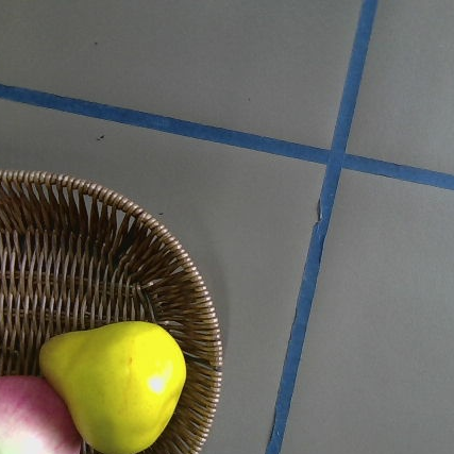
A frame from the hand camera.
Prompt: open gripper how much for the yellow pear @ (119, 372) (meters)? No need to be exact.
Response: Looks like 0.07 meters.

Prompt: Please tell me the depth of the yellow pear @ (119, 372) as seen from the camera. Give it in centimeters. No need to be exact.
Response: I'd estimate 26 centimeters.

